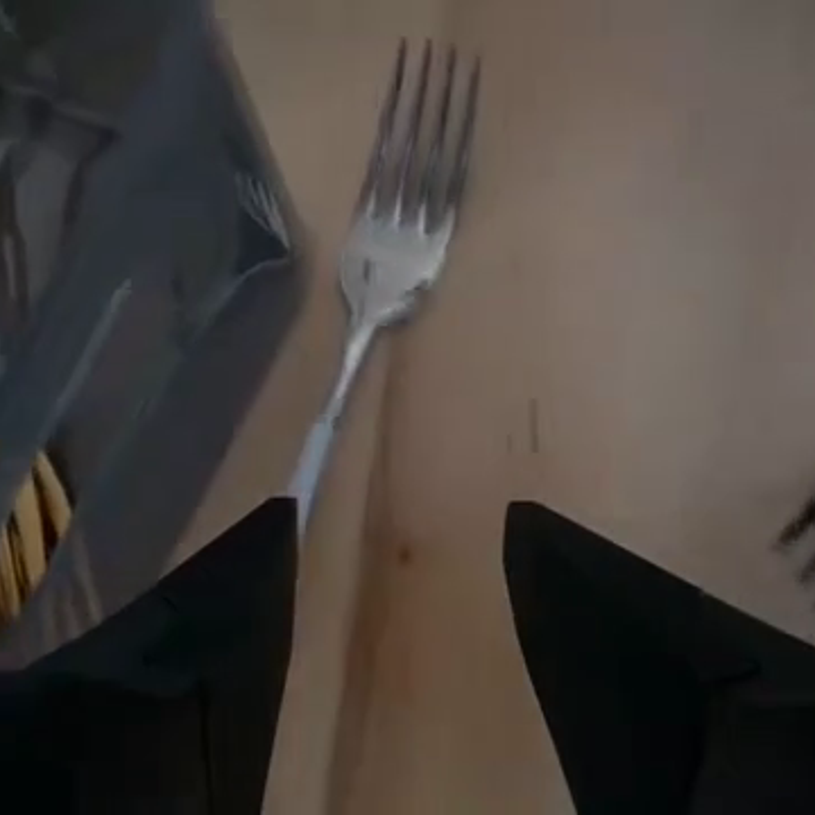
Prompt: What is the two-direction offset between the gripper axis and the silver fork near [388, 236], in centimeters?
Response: Left: 0.2 cm, up: 3.8 cm.

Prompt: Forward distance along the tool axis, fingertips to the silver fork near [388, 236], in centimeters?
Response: 6.1 cm.

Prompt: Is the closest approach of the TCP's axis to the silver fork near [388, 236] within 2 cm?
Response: Nope.

